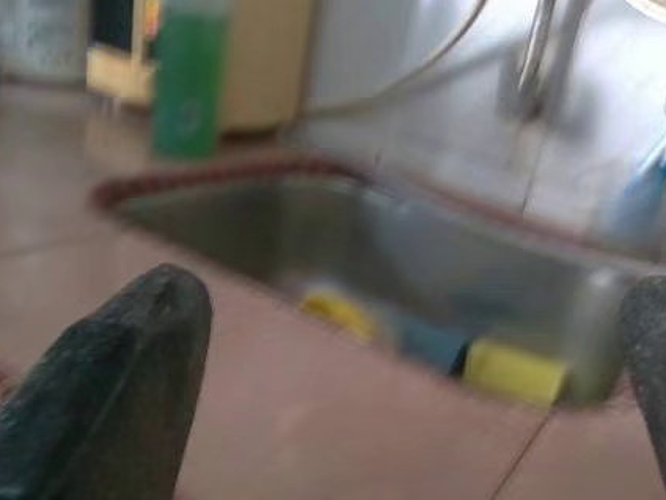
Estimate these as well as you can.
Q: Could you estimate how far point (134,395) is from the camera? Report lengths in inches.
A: 2.7
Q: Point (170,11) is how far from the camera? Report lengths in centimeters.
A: 56.3
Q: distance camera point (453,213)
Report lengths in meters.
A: 0.631
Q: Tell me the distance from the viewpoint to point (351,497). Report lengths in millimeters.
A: 223
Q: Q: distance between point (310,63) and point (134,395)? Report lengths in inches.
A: 30.3
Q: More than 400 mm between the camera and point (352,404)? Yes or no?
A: no
